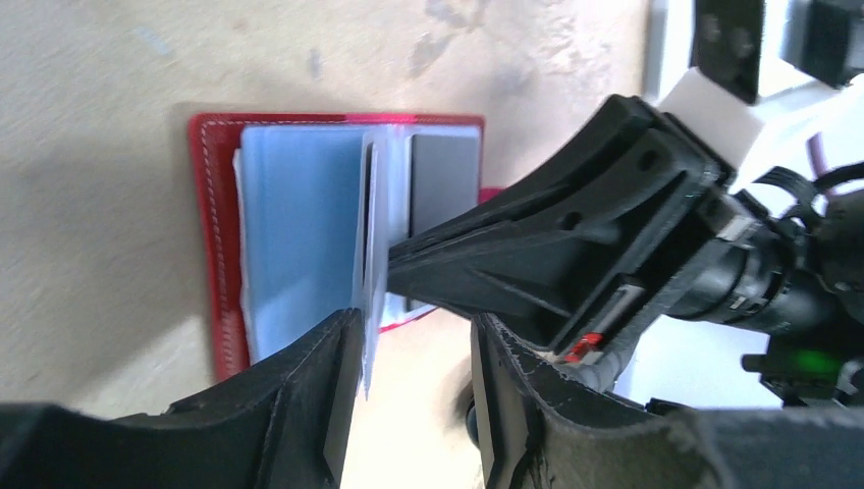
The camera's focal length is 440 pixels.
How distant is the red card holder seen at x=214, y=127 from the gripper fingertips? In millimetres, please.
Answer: 88
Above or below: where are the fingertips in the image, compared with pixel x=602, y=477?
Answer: above
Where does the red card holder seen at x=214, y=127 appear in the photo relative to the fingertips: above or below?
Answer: above
